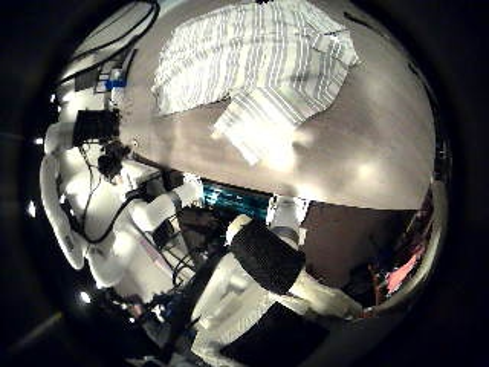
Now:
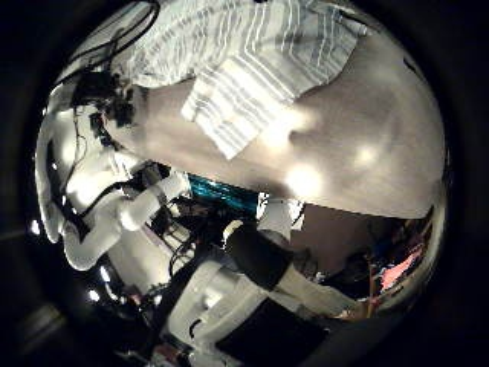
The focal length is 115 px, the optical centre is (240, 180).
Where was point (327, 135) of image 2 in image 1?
[325, 146]
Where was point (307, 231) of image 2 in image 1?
[311, 244]
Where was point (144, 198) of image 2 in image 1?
[161, 200]
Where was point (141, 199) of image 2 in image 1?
[158, 201]
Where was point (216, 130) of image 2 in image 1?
[242, 142]
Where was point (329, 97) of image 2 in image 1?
[326, 119]
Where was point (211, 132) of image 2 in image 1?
[238, 143]
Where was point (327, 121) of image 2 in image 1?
[327, 136]
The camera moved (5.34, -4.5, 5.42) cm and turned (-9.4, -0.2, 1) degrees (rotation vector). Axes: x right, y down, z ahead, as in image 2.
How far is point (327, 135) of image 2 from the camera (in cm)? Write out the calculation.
Match in image 1: (325, 146)
Lens distortion: too large to triangulate
Estimated depth ≈ 15.0 cm
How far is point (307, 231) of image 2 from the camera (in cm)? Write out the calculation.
Match in image 1: (311, 244)
Lens distortion: too large to triangulate
Estimated depth ≈ 121.2 cm
